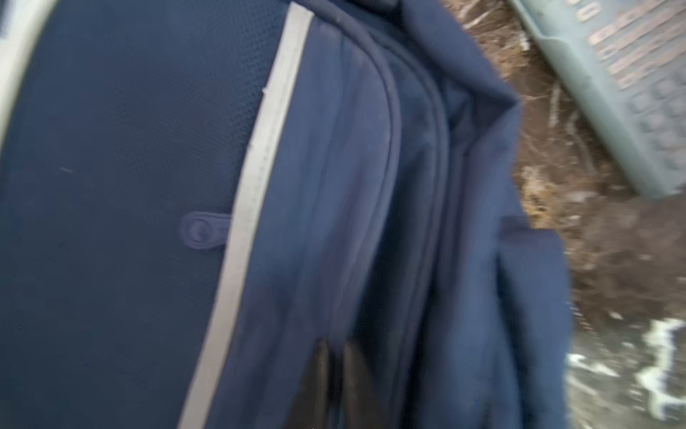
1. What's the depth of the point at (312, 44) in this frame? Tell me briefly.
The point at (312, 44) sits about 8.9 centimeters away.
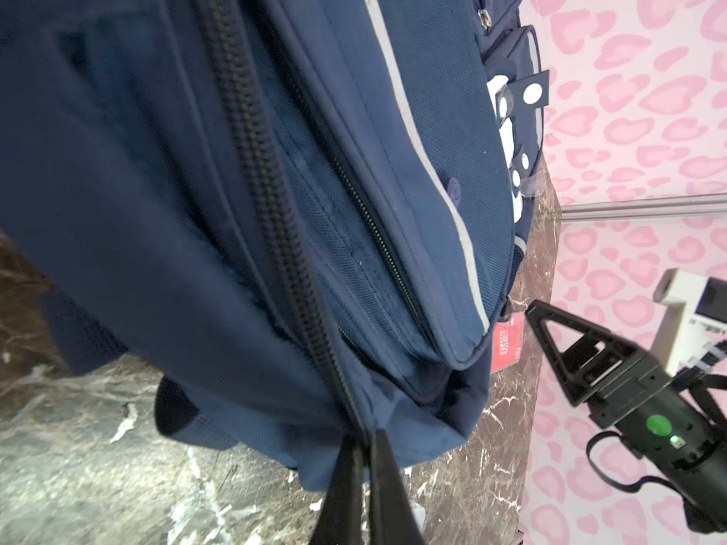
2. What's the depth of the point at (664, 323) in this frame? Tell me briefly.
The point at (664, 323) sits about 26.1 centimeters away.
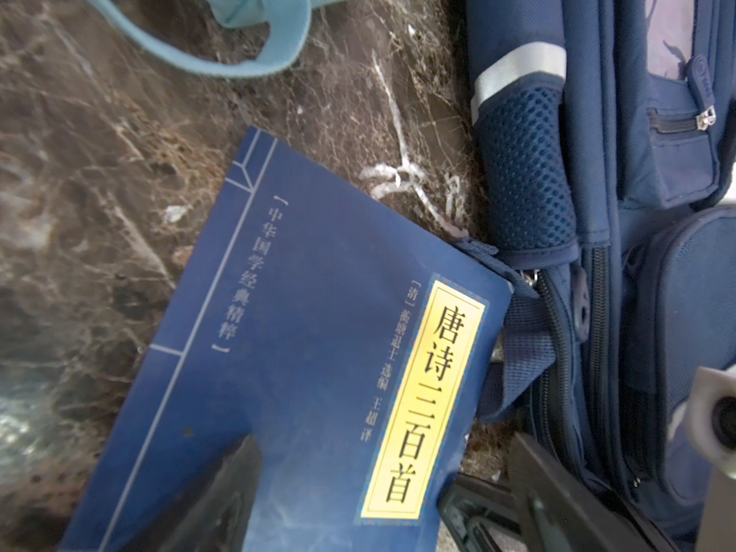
3. What's the depth of the point at (446, 185) in this frame? Tell me briefly.
The point at (446, 185) sits about 15.2 centimeters away.
